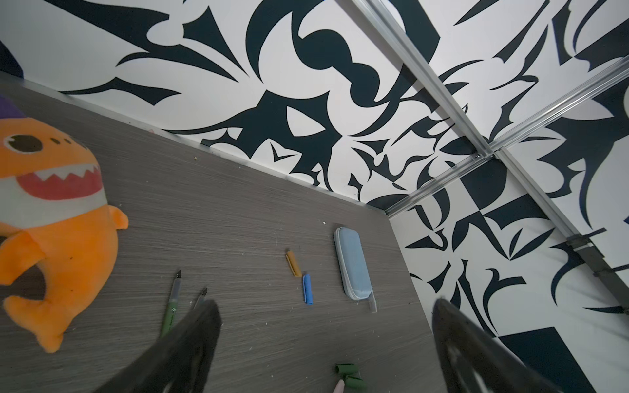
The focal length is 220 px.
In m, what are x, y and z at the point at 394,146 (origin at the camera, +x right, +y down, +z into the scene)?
(0.223, -0.121, 0.679)

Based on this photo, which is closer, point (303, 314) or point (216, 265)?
point (216, 265)

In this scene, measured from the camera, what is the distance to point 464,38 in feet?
1.489

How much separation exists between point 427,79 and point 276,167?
0.428 m

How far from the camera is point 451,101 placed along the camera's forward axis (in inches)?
21.65

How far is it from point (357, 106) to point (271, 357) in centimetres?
51.3

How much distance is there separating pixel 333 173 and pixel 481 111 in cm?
45.6

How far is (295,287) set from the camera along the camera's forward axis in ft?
1.516

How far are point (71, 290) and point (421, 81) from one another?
665 millimetres

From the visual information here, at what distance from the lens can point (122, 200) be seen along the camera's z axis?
13.44 inches

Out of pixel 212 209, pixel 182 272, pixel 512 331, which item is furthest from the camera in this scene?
pixel 512 331

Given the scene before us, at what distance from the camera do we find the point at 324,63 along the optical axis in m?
0.441

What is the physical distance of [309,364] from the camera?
40.0 centimetres

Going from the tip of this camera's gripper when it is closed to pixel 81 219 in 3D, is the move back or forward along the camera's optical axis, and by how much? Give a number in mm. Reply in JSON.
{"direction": "forward", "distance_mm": 155}

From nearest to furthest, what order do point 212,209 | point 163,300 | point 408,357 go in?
point 163,300 < point 212,209 < point 408,357

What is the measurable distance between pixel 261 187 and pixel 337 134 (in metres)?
0.237

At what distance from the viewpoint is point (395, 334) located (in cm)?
59.5

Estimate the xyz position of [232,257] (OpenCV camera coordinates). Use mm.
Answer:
(-167, 121, 409)

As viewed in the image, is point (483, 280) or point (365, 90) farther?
point (483, 280)

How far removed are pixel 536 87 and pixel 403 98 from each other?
38.9 cm

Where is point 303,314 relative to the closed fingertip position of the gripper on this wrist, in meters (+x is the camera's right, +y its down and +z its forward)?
(-0.037, 0.189, 0.350)

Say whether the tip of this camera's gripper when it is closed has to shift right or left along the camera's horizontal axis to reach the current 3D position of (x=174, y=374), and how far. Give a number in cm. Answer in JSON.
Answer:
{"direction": "left", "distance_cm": 4.7}

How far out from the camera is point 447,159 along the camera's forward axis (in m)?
0.786

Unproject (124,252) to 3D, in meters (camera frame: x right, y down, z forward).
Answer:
(-0.282, 0.086, 0.312)

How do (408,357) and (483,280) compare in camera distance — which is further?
(483,280)

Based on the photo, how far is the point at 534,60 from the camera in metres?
0.528

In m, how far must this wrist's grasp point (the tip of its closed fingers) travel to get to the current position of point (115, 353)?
0.324
